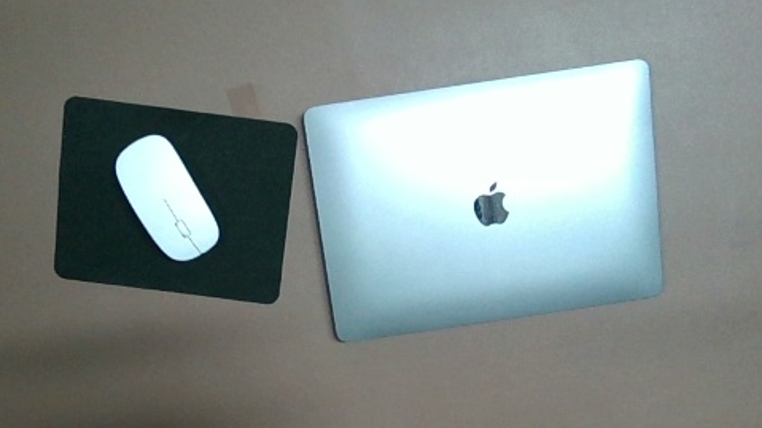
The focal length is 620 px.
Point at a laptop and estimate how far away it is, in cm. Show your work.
Location: (482, 202)
Endpoints: (320, 225), (654, 177)
Span in pixels = √((654 - 320)² + (225 - 177)²) = 337 px
Real span ≈ 30.0 cm
Depth = focal length × real span / span in pixels = 620 × 30.0 / 337 = 55.2 cm
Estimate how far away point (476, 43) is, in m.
0.53
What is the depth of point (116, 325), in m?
0.57
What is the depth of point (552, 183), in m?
0.55
